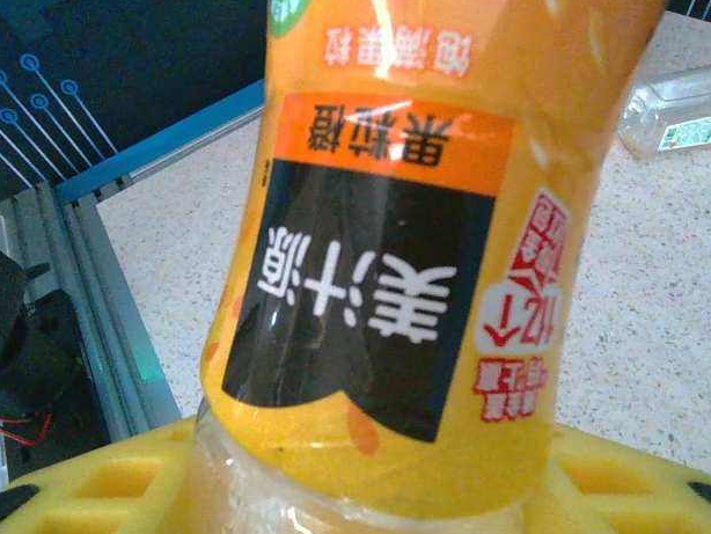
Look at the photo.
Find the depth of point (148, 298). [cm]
41.7 cm
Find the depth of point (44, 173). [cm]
56.8 cm
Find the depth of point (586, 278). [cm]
35.1 cm
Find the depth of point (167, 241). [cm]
46.1 cm
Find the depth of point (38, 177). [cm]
56.6 cm
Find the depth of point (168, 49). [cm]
56.2 cm
